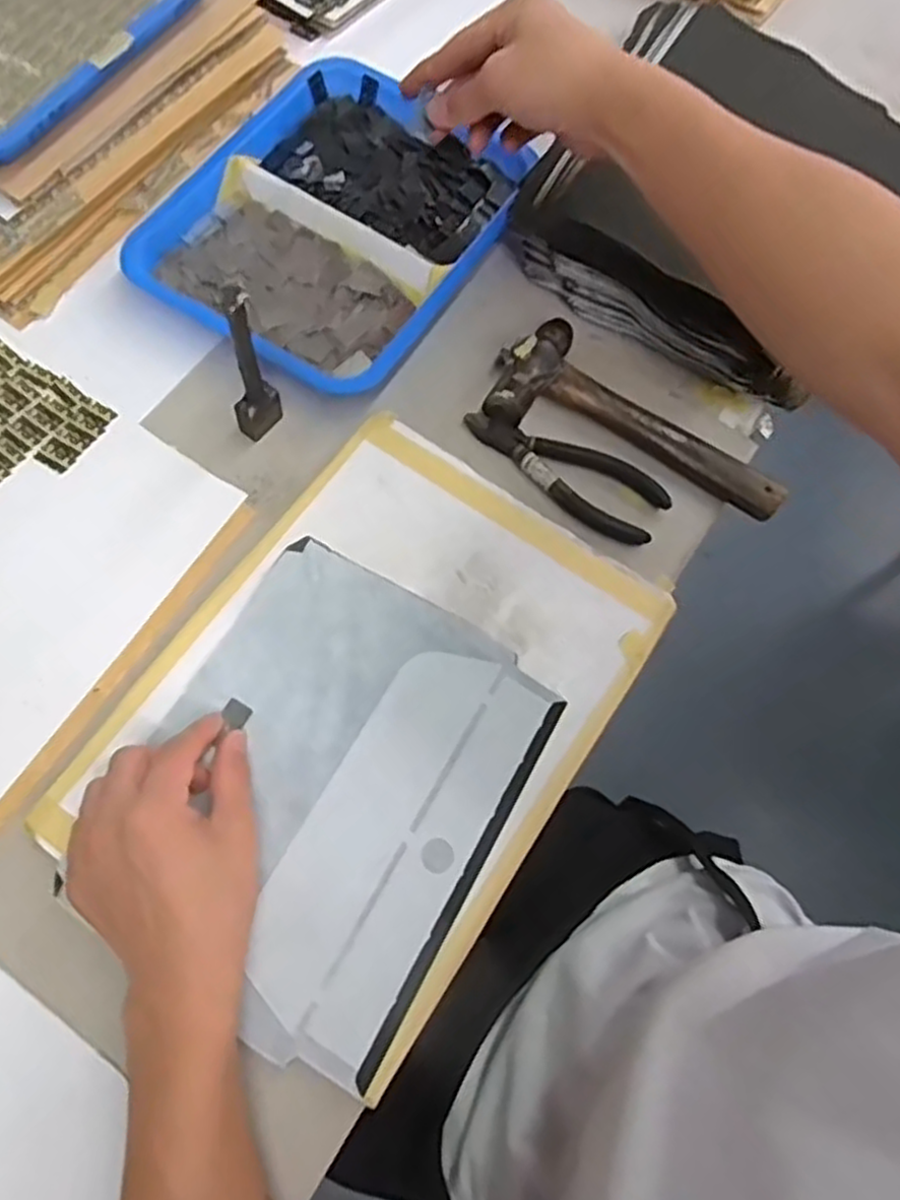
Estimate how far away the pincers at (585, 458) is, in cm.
51.0
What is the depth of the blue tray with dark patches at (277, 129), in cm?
55.2
